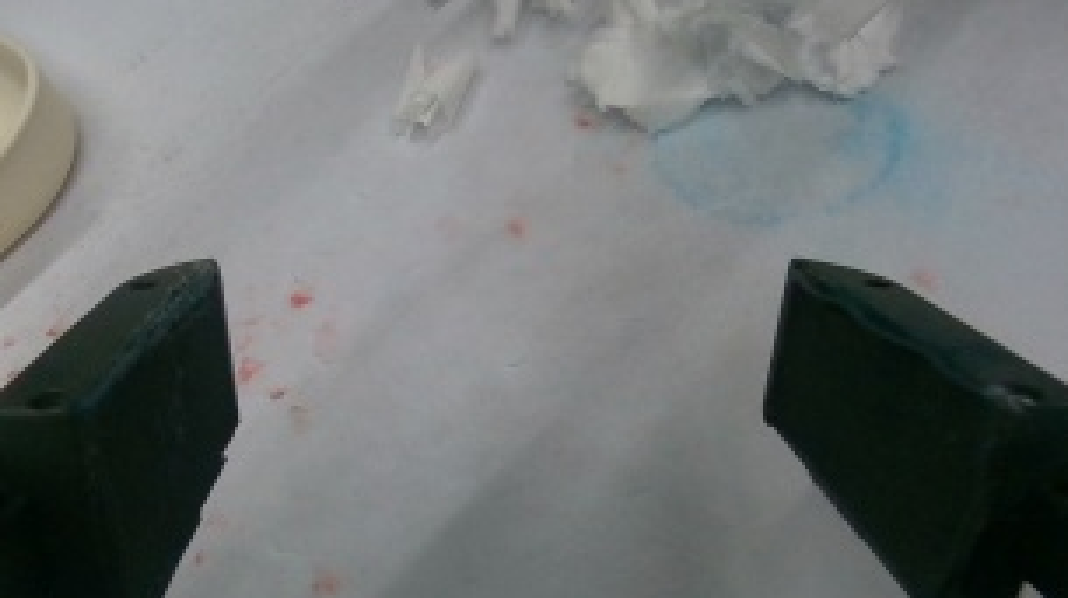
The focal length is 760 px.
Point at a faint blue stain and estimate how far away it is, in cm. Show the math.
Pixel: (793, 155)
Edge pixels: (663, 180), (911, 132)
Apparent size = sqrt((911 - 663)^2 + (180 - 132)^2) = 253 px
Actual size ≈ 4.5 cm
Distance from the camera = focal length * actual size / apparent size = 760 * 4.5 / 253 = 13.5 cm
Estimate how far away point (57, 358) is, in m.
0.079
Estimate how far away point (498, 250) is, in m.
0.148
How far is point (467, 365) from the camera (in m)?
0.138
